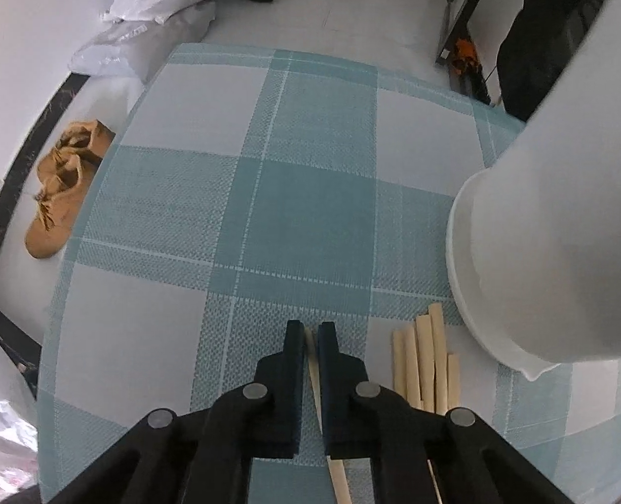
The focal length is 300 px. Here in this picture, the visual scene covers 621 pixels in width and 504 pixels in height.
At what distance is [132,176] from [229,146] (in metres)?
0.055

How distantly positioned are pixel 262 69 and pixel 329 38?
0.850 m

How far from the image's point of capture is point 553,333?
0.270 feet

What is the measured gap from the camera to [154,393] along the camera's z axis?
4.31 inches

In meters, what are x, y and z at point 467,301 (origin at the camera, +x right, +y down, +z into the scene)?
(0.069, 0.021, 0.120)

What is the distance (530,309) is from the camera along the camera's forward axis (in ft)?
0.293

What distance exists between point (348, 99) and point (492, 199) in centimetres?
10.8

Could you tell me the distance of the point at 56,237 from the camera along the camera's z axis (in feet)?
1.623

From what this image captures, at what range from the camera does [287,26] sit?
2.635ft

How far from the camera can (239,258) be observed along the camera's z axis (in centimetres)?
13.3

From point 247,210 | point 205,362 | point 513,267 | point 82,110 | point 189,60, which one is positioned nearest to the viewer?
point 513,267

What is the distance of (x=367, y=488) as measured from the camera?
10.6 cm

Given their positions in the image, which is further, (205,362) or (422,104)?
(422,104)

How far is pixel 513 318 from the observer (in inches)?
3.95

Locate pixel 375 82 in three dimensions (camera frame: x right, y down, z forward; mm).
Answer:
(43, -113, 178)

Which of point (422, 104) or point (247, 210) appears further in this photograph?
point (422, 104)

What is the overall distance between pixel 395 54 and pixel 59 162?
99.6 cm

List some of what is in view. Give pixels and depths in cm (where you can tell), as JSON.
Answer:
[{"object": "white utensil holder", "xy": [570, 236]}, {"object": "checked tablecloth", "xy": [303, 197], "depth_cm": 14.6}, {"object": "single wooden chopstick", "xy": [342, 487], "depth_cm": 10.4}]
